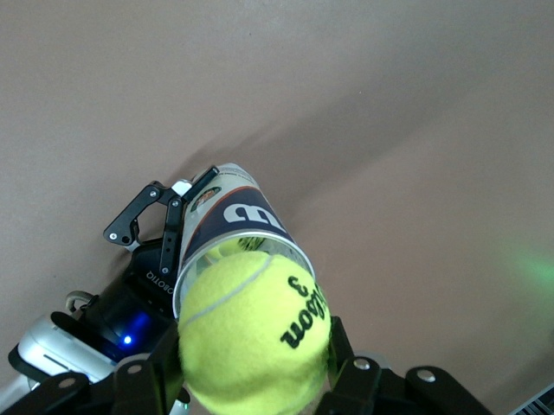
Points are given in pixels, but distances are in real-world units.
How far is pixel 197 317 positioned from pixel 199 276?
23 millimetres

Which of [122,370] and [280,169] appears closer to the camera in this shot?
[122,370]

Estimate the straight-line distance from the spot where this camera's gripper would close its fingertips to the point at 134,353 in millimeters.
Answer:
146

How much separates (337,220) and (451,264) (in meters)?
0.20

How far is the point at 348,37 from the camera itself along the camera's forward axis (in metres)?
0.35

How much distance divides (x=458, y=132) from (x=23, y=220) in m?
0.50

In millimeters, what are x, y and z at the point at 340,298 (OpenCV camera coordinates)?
(83, 121, 450)

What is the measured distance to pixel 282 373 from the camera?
0.394 ft

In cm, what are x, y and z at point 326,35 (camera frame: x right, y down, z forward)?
(4.9, -17.8, 34.2)

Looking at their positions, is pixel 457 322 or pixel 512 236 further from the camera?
pixel 457 322

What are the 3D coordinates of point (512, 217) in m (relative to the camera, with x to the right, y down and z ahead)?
(0.331, 0.012, 0.472)

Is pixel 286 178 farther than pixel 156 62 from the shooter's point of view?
Yes

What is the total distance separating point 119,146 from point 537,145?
0.52 m

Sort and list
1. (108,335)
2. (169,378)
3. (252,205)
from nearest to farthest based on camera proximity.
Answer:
(169,378), (252,205), (108,335)

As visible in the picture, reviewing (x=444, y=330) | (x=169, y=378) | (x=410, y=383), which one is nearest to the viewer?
(x=410, y=383)

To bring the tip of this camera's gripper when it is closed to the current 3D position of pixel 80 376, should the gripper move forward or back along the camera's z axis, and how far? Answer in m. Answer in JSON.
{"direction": "back", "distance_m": 0.057}

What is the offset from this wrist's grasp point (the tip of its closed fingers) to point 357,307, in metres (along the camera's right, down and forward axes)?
(0.120, 0.077, 0.298)

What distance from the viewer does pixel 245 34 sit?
32.5 cm

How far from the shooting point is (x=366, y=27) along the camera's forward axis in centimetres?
34.8

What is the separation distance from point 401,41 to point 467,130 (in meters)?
0.14

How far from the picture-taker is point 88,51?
0.30 m

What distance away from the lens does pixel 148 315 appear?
257 mm

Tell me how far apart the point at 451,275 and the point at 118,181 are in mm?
454

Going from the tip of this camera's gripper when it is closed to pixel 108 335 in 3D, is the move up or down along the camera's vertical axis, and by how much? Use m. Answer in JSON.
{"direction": "down", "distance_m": 0.037}

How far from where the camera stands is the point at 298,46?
33.9cm

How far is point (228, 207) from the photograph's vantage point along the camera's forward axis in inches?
7.85

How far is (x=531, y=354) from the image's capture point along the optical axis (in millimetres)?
583
